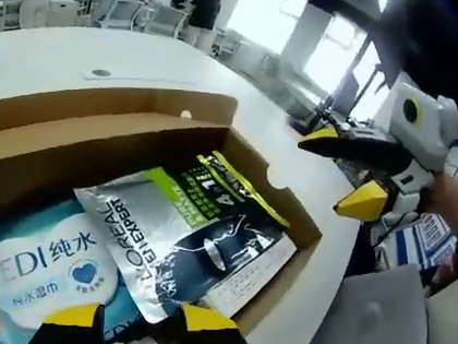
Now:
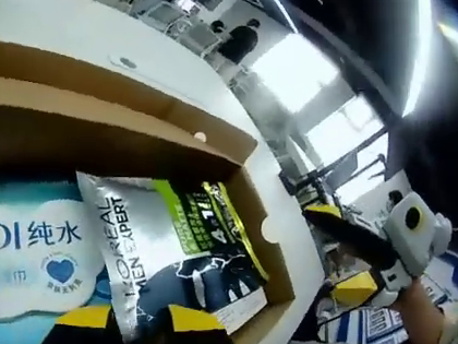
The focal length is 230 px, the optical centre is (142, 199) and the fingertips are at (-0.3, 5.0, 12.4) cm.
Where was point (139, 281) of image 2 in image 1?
[153, 264]
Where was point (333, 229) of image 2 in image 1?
[334, 151]
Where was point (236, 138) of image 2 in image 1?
[217, 103]
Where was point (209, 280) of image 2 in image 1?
[224, 245]
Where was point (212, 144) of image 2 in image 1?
[197, 118]
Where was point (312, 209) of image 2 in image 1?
[306, 138]
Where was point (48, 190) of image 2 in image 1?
[59, 211]
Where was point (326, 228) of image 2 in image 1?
[327, 152]
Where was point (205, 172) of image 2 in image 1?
[198, 145]
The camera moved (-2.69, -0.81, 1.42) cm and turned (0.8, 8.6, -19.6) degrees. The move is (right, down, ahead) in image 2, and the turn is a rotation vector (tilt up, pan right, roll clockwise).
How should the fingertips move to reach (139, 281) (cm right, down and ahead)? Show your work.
In image 1: (153, 264)
Lens distortion: small
Without the rotation = (153, 264) rotated by (-0.8, -8.6, 19.6) degrees = (96, 262)
Disparity in x = 96 − 139 = -43 px
Pixels from centre = 96 − 142 = -46 px
Depth = (focal length × move right − pixels from centre × move ahead) / disparity = (230 × (-2.69) − (-46) × 1.42) / (-43) = (-618.7 − (-65.32)) / (-43) = -553.38 / (-43) = 12.9 cm
Right of the camera ≈ -0.1 cm
Down from the camera ≈ 4.8 cm
From the fingertips = (right, down, depth) − fingertips = (-0.1, 4.8, 12.9) − (-0.3, 5.0, 12.4) = (0.2, -0.2, 0.5) cm
If I closed now, would that point be between the fingertips? yes
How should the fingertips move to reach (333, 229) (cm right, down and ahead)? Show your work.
In image 1: (334, 151)
Lens distortion: large, but it has little effect on this depth
Without the rotation = (334, 151) rotated by (-0.8, -8.6, 19.6) degrees = (286, 214)
Disparity in x = 286 − 333 = -47 px
Pixels from centre = 286 − 142 = 144 px
Depth = (focal length × move right − pixels from centre × move ahead) / disparity = (230 × (-2.69) − 144 × 1.42) / (-47) = (-618.7 − 204.48) / (-47) = -823.18 / (-47) = 17.5 cm
Right of the camera ≈ 19.7 cm
Down from the camera ≈ 3.1 cm
From the fingertips = (right, down, depth) − fingertips = (19.7, 3.1, 17.5) − (-0.3, 5.0, 12.4) = (20.0, -1.9, 5.1) cm
If I closed now, would that point be between the fingertips? no
